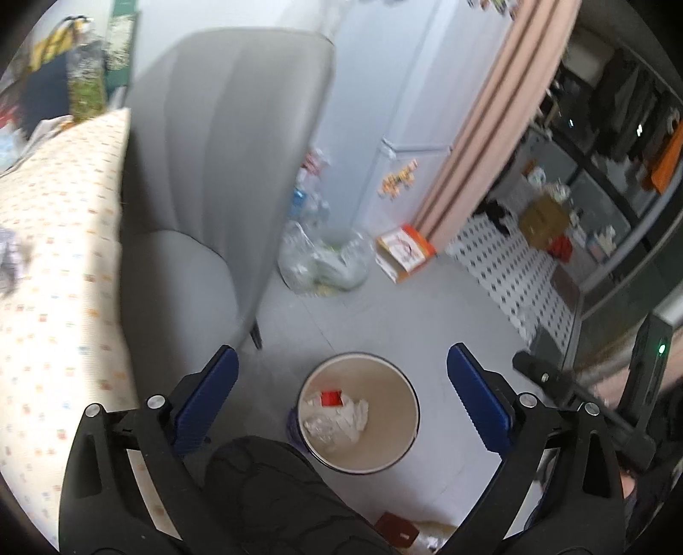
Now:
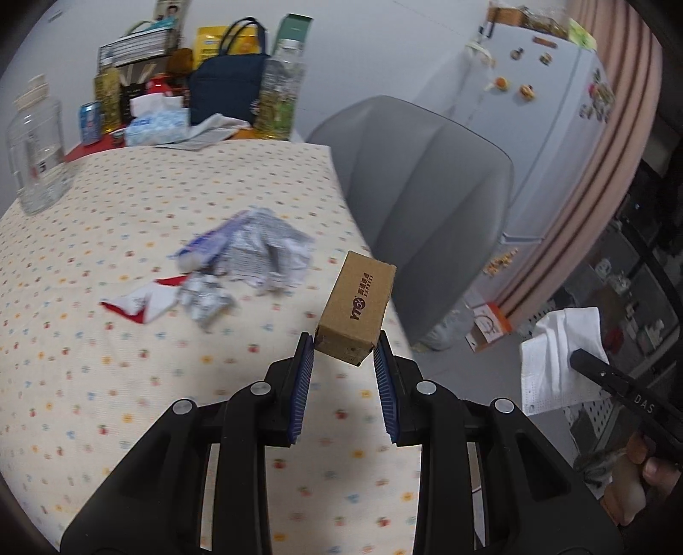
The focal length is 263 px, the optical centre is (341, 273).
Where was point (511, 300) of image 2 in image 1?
[429, 220]
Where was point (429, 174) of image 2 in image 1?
[235, 93]
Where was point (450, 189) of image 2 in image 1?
[254, 100]
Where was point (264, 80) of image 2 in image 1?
[68, 72]
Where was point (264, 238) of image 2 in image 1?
out of view
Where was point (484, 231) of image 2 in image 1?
[284, 133]
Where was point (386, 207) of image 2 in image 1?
[202, 147]
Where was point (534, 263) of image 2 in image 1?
[447, 176]
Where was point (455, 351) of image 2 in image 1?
[371, 286]
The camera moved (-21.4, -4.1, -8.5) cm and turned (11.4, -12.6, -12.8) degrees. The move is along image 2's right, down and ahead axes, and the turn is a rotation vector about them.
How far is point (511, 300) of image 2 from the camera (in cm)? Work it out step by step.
Match in image 1: (429, 220)
Lens distortion: too large to triangulate
Depth ≈ 122.2 cm
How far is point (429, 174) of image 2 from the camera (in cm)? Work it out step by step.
Match in image 1: (235, 93)
Lens distortion: too large to triangulate
Depth ≈ 49.7 cm
